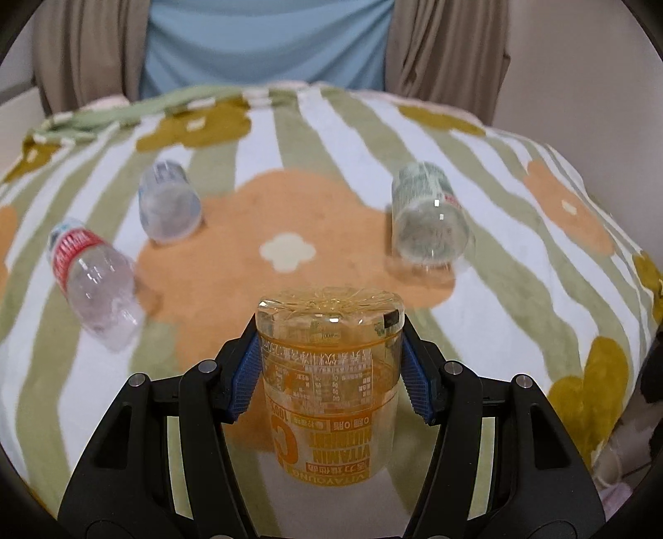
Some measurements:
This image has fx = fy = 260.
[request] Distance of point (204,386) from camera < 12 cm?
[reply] yes
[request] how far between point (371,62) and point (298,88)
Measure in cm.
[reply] 53.0 cm
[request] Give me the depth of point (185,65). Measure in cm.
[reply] 63.3 cm
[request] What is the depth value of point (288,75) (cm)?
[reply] 80.6 cm
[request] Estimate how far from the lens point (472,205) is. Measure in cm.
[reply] 31.0 cm
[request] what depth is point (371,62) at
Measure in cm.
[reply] 84.1 cm
